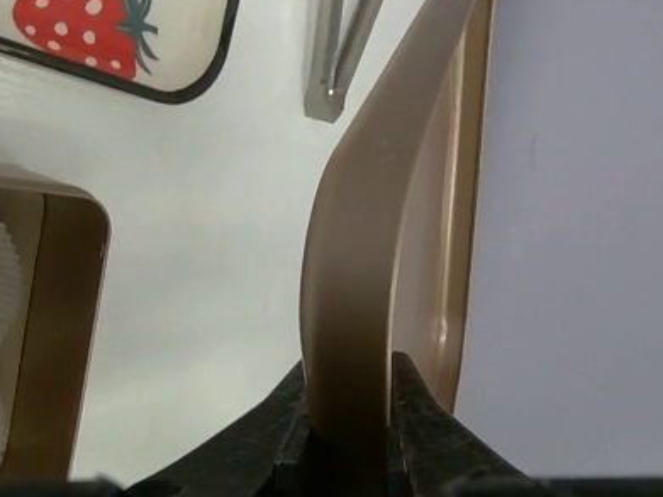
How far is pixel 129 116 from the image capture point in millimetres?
399

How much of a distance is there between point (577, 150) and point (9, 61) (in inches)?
23.68

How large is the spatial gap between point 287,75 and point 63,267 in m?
0.225

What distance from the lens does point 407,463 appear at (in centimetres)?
8.1

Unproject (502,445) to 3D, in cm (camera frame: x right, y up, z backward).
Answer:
(20.8, -23.9, -78.0)

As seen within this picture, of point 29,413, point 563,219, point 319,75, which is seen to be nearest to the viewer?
point 29,413

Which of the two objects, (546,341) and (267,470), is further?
(546,341)

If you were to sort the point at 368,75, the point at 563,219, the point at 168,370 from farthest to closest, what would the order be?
the point at 563,219 → the point at 368,75 → the point at 168,370

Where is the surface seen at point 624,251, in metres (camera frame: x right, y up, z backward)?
(0.327, -0.004, -0.716)

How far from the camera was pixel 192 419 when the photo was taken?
0.515m

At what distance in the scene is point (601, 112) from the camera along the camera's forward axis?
0.736 metres

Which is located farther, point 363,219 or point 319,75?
point 319,75

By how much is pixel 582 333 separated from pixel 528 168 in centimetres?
20.3

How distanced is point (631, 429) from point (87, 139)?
625mm

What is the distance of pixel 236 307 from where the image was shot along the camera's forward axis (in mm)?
522

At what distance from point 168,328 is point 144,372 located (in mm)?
34

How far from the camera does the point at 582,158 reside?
2.442 feet

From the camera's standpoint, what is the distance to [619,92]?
726mm

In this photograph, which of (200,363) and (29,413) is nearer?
(29,413)

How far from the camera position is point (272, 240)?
0.538 metres

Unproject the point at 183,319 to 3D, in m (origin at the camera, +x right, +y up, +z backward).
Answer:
(-0.104, -0.051, -0.480)

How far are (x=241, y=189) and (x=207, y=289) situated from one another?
0.252 ft

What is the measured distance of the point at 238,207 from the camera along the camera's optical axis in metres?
0.494
